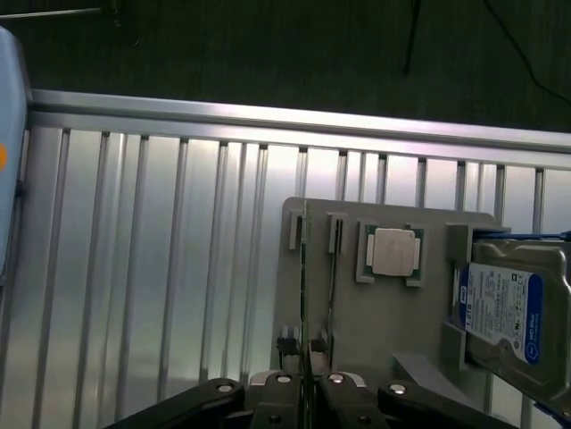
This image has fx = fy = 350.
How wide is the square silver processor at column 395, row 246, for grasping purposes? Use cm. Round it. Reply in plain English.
roughly 4 cm

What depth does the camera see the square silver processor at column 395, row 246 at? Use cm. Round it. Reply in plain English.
That's 32 cm.

